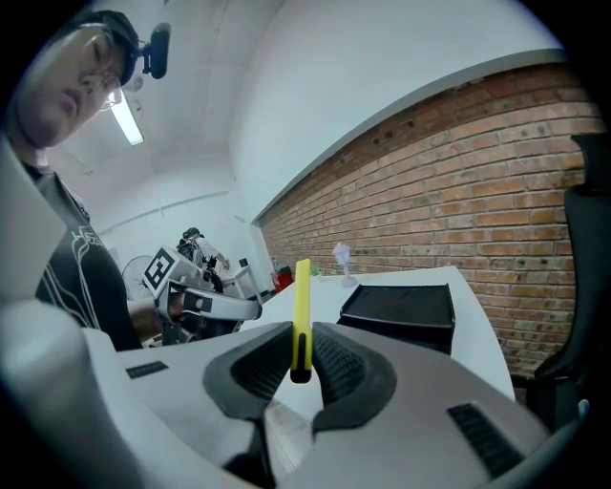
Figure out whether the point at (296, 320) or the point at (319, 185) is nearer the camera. the point at (296, 320)
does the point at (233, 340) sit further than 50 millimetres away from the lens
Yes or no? yes
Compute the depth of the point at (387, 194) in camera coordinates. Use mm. roughly 650 millimetres
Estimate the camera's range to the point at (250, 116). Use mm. roughly 1218 millimetres
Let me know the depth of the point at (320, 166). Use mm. roughly 940 millimetres
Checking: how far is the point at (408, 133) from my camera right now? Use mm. roughly 458 millimetres
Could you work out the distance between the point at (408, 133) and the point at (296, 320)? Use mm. roughly 801 millimetres
